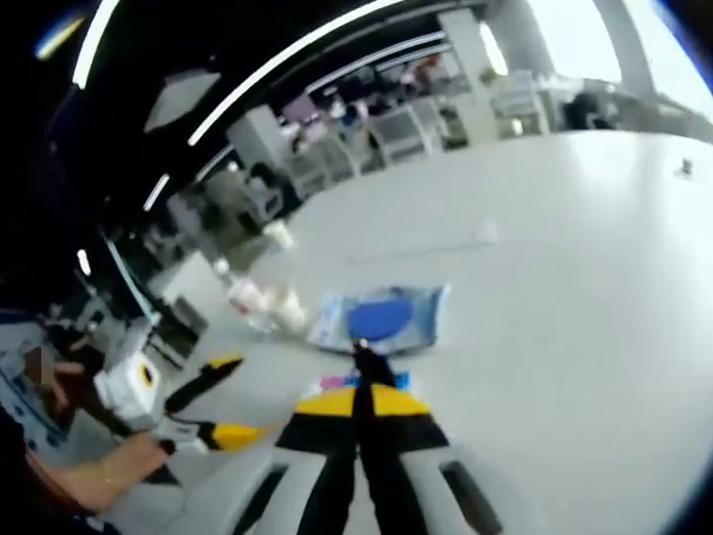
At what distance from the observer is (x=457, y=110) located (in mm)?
2231

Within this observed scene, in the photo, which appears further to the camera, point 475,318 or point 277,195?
point 277,195

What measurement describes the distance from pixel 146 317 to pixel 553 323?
0.865 m

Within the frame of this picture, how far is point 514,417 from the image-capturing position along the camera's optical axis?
0.184m

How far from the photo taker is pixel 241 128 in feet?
14.775

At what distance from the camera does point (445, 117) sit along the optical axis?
7.677ft

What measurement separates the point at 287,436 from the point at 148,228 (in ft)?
20.643

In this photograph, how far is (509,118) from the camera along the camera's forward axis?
6.789 feet

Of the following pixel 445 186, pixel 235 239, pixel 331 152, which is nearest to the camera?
pixel 445 186

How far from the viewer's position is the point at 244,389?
0.387 meters

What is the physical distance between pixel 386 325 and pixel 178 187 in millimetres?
6169

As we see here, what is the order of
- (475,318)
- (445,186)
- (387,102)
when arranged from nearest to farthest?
1. (475,318)
2. (445,186)
3. (387,102)

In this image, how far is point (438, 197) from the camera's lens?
595 mm

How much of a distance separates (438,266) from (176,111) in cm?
378.5

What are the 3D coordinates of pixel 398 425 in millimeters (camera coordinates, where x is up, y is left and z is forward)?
(-52, -14, 70)

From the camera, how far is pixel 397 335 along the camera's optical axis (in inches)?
13.11

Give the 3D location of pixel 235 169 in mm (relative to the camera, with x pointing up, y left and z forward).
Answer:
(2268, 2764, 4978)

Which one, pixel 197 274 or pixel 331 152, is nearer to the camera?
pixel 197 274

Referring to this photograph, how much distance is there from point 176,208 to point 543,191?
6.281 metres

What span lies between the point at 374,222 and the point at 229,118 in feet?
18.509

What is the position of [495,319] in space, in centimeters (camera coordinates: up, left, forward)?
(-6.6, -17.9, 28.5)

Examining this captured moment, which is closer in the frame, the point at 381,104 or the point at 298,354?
the point at 298,354

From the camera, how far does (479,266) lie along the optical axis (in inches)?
14.40
